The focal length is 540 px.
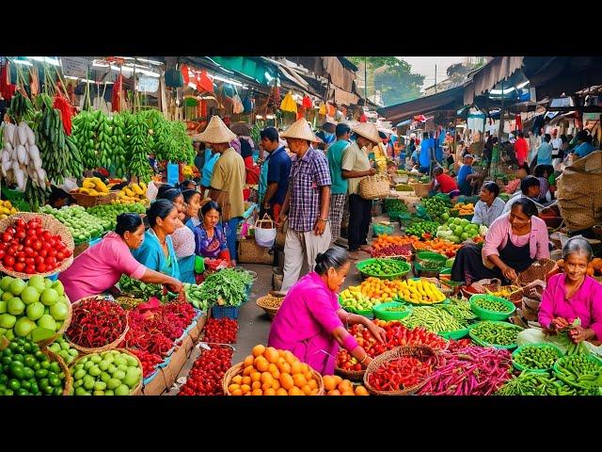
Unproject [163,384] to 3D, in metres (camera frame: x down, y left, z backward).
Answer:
(1.10, 0.96, -3.76)

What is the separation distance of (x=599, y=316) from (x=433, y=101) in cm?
1416

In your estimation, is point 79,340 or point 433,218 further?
point 433,218

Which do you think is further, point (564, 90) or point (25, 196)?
point (564, 90)

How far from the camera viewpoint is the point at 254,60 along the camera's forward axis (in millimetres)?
9688

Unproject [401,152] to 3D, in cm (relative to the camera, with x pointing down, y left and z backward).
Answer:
(-424, -576, -3117)

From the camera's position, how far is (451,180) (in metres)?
11.9

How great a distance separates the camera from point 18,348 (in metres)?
3.17

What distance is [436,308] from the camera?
4879mm

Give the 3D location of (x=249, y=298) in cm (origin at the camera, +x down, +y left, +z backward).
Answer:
(82, 58, -616)

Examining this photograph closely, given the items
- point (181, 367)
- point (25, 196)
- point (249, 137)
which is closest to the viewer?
point (181, 367)

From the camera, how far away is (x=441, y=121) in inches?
1016

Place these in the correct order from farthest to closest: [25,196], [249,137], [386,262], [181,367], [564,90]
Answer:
[249,137] > [564,90] > [386,262] > [25,196] > [181,367]

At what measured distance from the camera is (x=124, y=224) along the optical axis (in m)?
4.21

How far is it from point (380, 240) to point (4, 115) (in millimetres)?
5232

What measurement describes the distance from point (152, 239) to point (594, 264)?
4.20 m

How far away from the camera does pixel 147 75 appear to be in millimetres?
8469

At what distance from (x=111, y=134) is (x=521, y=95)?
40.7 ft

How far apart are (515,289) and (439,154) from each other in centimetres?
1572

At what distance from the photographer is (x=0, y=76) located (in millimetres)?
4980

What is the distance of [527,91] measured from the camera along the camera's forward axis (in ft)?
47.8

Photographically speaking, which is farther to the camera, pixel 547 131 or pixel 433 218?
pixel 547 131

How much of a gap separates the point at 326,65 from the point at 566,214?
5.90 meters
